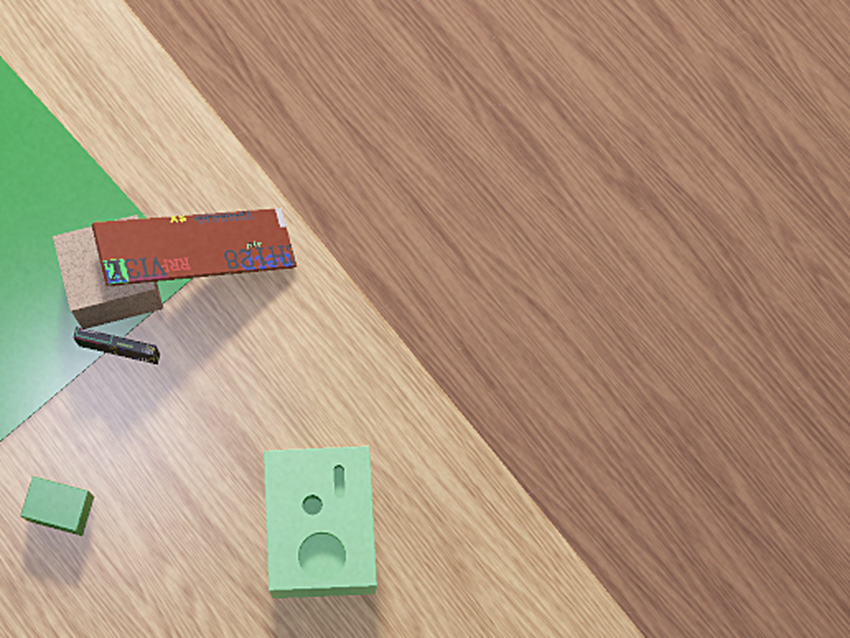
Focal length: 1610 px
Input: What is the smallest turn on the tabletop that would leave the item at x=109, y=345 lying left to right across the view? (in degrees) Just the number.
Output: 13
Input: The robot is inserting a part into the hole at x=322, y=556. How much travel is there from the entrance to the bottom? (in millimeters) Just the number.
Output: 10
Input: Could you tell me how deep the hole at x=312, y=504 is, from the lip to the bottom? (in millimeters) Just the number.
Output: 16
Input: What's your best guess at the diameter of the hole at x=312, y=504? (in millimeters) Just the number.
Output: 13
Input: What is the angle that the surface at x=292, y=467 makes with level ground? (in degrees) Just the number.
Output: 0
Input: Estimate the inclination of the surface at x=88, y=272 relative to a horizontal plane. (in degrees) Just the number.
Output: 0
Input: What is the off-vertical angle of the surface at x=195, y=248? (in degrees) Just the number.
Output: 61
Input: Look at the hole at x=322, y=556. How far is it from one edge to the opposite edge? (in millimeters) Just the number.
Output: 31
